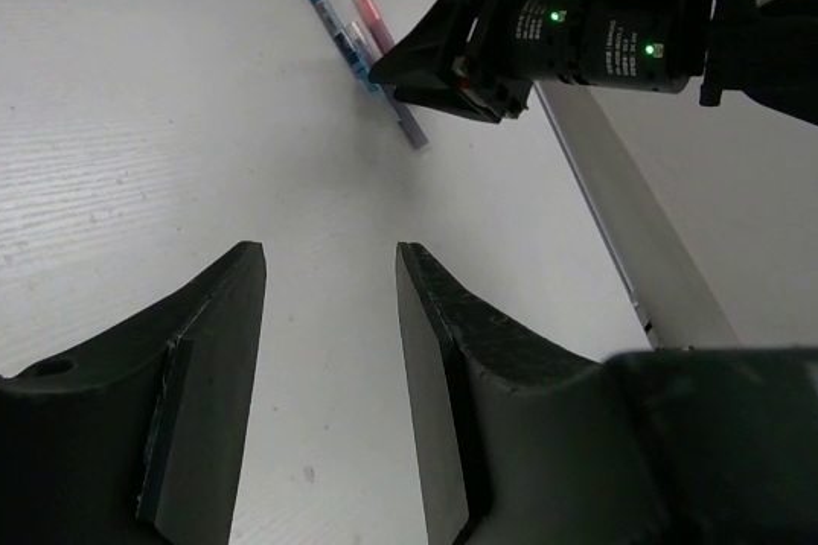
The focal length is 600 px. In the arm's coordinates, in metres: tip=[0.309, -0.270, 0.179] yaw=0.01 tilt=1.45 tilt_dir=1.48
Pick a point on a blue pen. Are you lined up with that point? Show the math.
Blue pen: pixel (325, 11)
Where the gripper would land if it went straight down: (89, 374)
Offset right in the image ~ 0.113 m
Offset up in the image ~ 0.289 m
Image right, in the arm's axes = (cos(yaw), sin(yaw)) = (cos(0.01), sin(0.01)) = (1.000, 0.010)
Image up, in the arm's axes = (-sin(yaw), cos(yaw)) = (-0.010, 1.000)
Move = offset right * image right + offset up * image up = 0.113 * (1.000, 0.010) + 0.289 * (-0.010, 1.000) = (0.110, 0.290) m
New position = tip + move = (0.309, -0.270) + (0.110, 0.290) = (0.419, 0.020) m
Length of the move = sqrt(0.110**2 + 0.290**2) = 0.310 m
Lined up (within 0.02 m)? 0.310 >= 0.02, so no
